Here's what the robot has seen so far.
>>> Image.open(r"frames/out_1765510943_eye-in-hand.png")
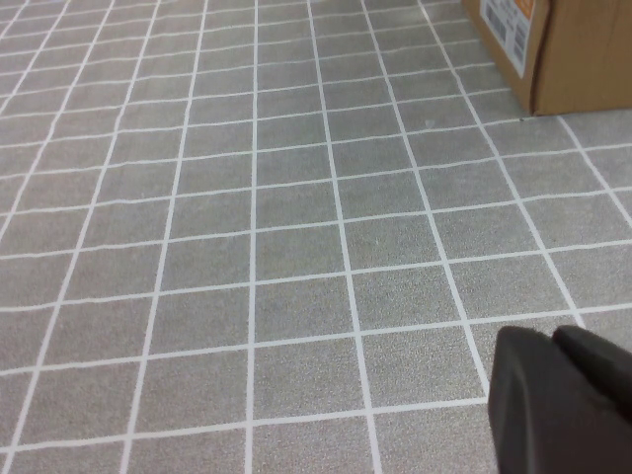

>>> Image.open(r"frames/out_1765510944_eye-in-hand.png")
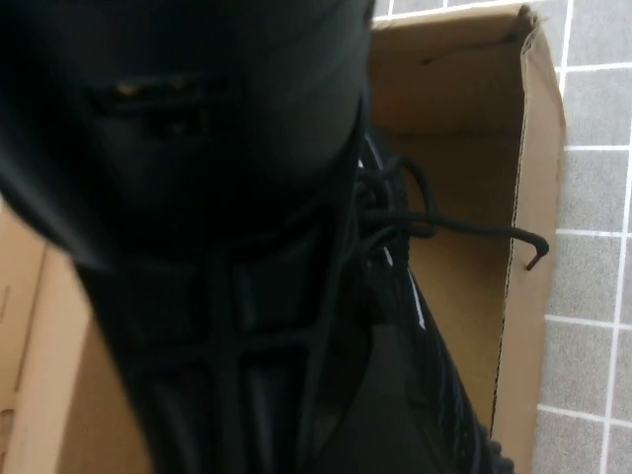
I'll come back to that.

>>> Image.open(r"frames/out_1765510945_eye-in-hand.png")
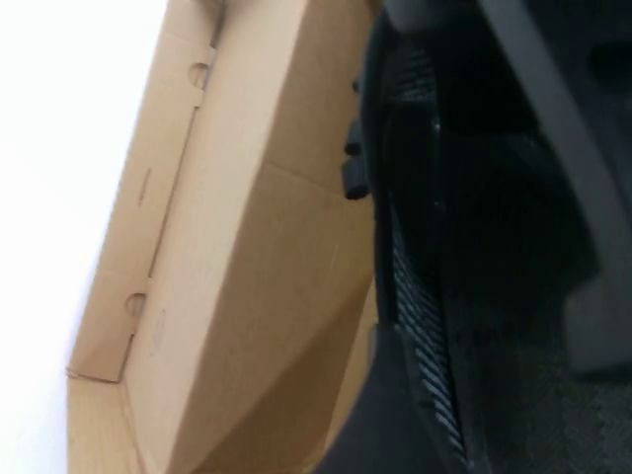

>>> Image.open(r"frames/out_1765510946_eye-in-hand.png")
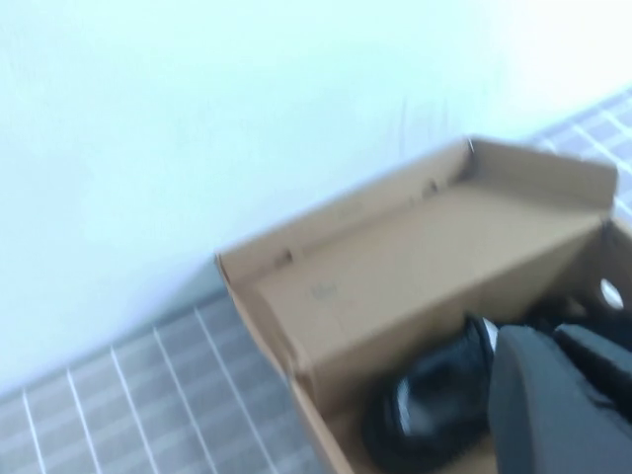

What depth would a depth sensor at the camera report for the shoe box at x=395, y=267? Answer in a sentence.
Along the camera's viewing axis, the shoe box at x=395, y=267 is 56.5 cm out.
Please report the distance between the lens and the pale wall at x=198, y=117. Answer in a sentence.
The pale wall at x=198, y=117 lies at roughly 51.3 cm from the camera.
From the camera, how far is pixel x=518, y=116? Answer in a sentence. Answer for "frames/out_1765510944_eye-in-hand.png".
The camera depth at pixel x=518, y=116 is 32.9 cm.
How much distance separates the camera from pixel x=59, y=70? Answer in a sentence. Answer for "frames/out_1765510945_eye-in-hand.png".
The camera sees pixel x=59, y=70 at a depth of 42.4 cm.
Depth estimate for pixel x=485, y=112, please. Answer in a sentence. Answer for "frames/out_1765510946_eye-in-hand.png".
Measured from the camera, pixel x=485, y=112 is 69.8 cm away.
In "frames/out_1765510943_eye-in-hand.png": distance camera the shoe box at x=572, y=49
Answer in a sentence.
In camera coordinates, the shoe box at x=572, y=49 has a depth of 35.4 cm.
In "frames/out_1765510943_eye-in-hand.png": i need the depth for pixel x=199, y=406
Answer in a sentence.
The camera's distance to pixel x=199, y=406 comes out to 25.4 cm.
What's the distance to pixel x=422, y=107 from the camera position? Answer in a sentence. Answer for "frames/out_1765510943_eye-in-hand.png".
The estimated depth of pixel x=422, y=107 from the camera is 40.5 cm.
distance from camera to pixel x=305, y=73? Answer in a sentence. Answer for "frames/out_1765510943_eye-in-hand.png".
Pixel x=305, y=73 is at a depth of 45.5 cm.
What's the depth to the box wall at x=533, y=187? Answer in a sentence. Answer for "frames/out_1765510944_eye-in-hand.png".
As far as I can tell, the box wall at x=533, y=187 is 25.5 cm from the camera.
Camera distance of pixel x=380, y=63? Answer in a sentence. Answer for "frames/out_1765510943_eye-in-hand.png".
The range from the camera to pixel x=380, y=63 is 45.5 cm.
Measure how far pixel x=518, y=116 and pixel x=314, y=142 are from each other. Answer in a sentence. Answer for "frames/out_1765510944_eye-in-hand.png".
A straight line from pixel x=518, y=116 to pixel x=314, y=142 would be 28.7 cm long.
